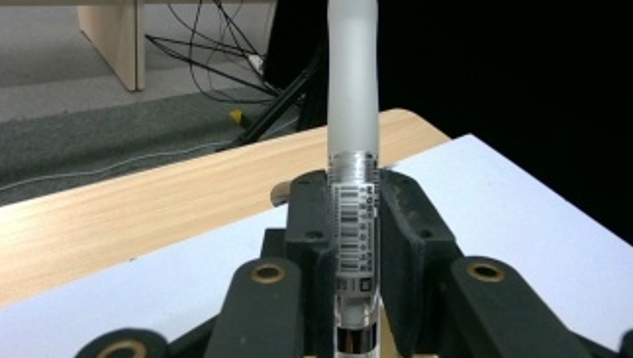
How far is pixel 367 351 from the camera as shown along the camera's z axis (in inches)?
3.69

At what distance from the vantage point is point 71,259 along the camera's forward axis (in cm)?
28.2

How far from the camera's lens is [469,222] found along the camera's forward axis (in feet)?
1.245

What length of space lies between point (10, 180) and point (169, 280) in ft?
3.803

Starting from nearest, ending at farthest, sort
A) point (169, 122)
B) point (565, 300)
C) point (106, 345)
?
1. point (106, 345)
2. point (565, 300)
3. point (169, 122)

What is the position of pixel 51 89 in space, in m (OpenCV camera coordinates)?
(-0.940, -0.321, 1.497)

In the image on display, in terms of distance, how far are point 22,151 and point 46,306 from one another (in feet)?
4.078

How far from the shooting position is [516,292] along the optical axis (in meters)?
0.067

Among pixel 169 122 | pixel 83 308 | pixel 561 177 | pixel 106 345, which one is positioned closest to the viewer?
pixel 106 345

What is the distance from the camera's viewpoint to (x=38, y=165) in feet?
3.989

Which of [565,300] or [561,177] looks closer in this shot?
[565,300]

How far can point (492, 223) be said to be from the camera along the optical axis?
1.265ft

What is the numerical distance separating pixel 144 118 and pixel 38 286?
52.55 inches

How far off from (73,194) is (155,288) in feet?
0.400

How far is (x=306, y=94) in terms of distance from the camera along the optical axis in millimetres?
1447

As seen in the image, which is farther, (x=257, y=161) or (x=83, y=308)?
(x=257, y=161)

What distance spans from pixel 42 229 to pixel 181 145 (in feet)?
3.857

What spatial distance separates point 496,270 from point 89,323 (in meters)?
0.233

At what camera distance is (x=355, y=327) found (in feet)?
0.306

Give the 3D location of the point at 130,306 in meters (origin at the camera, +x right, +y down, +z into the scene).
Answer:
(-0.108, 0.074, 0.247)

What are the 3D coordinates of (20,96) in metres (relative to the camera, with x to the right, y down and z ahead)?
(-0.999, -0.278, 1.421)

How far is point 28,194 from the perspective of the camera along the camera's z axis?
112.8 cm

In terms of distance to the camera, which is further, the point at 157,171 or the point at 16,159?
the point at 16,159
